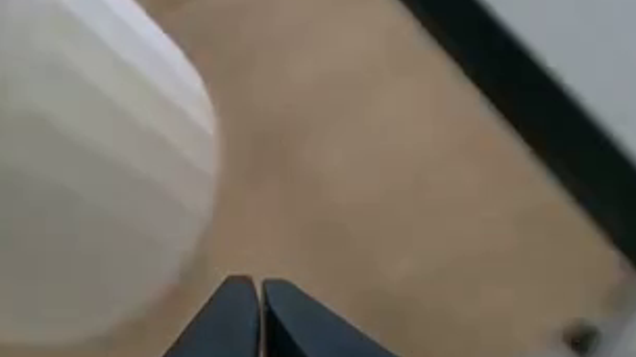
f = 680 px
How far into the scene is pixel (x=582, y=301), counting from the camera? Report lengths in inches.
~5.5 inches
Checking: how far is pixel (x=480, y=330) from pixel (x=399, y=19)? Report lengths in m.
~0.075 meters
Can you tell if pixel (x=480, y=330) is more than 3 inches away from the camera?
Yes
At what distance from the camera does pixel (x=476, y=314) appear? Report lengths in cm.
~14.5 centimeters
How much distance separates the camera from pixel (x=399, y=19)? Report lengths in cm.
~17.0 centimeters
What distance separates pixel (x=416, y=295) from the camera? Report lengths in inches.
~5.9 inches
